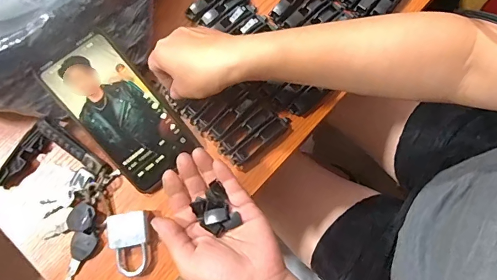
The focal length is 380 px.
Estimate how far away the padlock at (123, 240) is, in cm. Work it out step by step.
Edges: (130, 211), (130, 278)
Actual span parallel to the image plane: about 6.7 cm
Apparent span = 278 - 211 = 67 px
Depth = focal length * actual span / apparent span = 380 * 6.7 / 67 = 38.0 cm
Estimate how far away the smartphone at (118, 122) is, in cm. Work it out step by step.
Edges: (46, 64), (159, 188)
Actual span parallel to the image plane: about 17.4 cm
Apparent span = sqrt((159 - 46)^2 + (188 - 64)^2) = 168 px
Depth = focal length * actual span / apparent span = 380 * 17.4 / 168 = 39.4 cm
